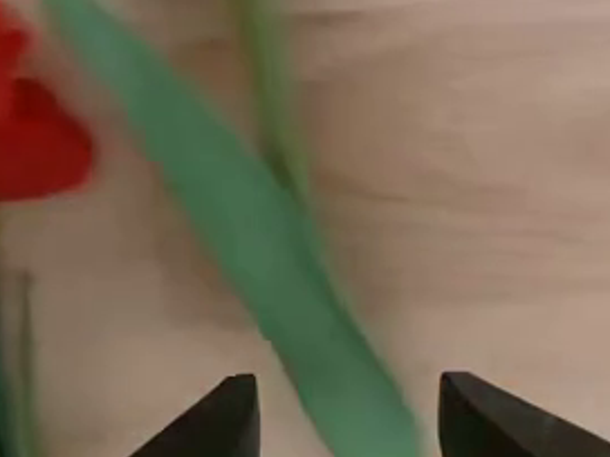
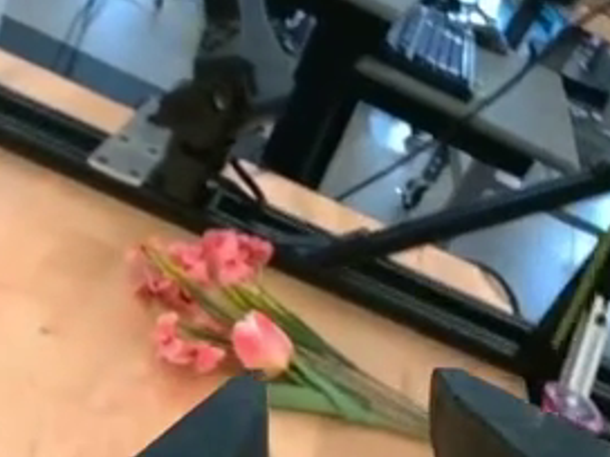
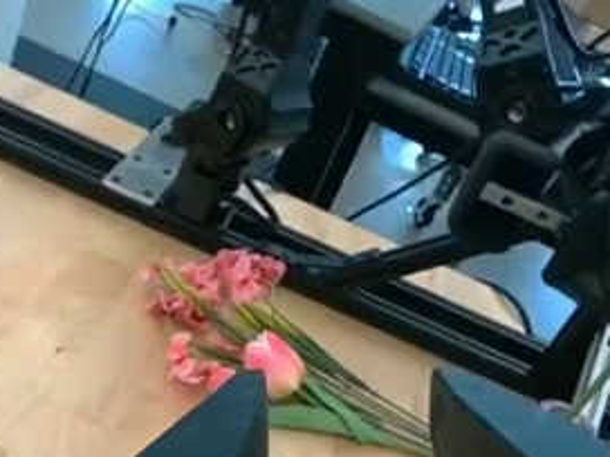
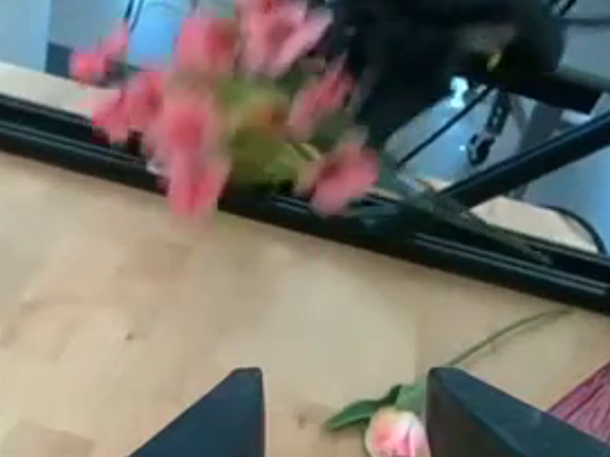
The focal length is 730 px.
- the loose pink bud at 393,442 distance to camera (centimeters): 45.4
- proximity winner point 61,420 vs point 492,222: point 61,420
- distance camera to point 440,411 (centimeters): 9.8
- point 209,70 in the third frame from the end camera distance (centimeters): 59.0
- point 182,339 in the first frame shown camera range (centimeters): 12.8
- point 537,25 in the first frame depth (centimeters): 11.6
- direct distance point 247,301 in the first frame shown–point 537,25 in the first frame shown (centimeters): 6.4
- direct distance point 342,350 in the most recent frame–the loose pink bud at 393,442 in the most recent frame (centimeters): 10.7
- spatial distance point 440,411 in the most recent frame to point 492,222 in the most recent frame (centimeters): 68.8
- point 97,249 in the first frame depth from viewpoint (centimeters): 12.1
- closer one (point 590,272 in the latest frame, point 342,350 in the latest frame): point 342,350 in the latest frame
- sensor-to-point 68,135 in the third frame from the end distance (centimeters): 69.7
